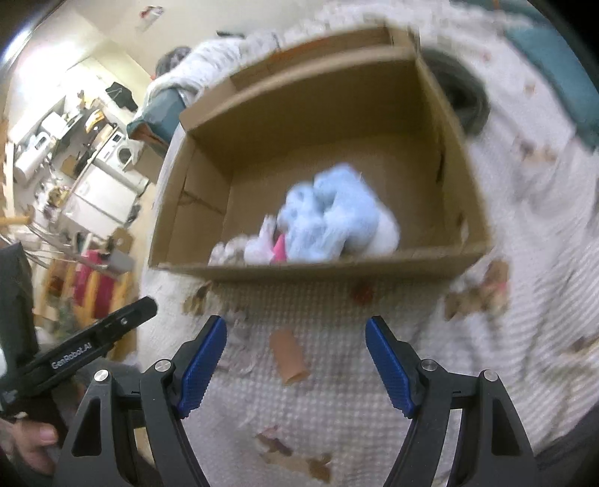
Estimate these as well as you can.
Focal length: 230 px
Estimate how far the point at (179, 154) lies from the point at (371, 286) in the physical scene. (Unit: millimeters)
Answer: 267 mm.
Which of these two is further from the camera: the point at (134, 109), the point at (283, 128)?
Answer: The point at (134, 109).
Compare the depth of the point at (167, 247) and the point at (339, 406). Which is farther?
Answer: The point at (167, 247).
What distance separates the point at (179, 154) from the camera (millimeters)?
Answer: 240 mm.
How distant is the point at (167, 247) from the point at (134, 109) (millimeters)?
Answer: 3526 mm.
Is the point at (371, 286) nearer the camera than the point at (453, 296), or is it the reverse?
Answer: The point at (453, 296).
